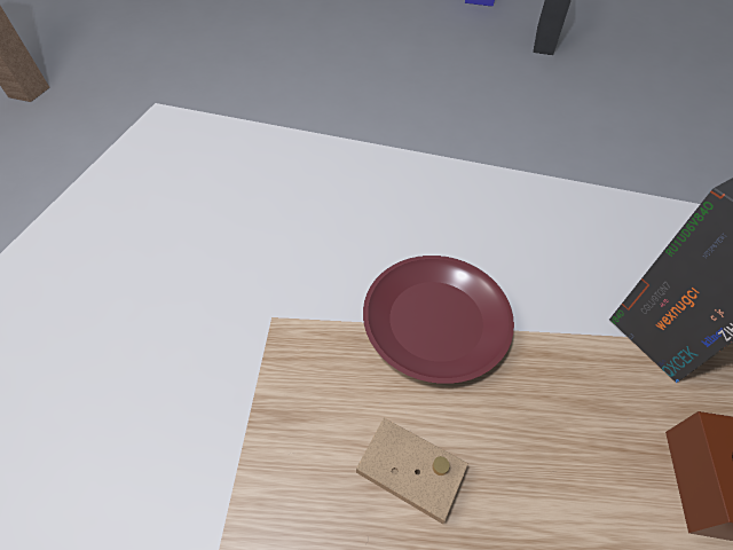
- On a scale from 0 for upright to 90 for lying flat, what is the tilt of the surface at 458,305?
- 90 degrees
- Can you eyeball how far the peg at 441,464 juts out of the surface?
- 0.007 metres
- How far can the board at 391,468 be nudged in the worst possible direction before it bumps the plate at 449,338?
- 0.039 metres
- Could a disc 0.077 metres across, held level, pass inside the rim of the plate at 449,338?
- yes
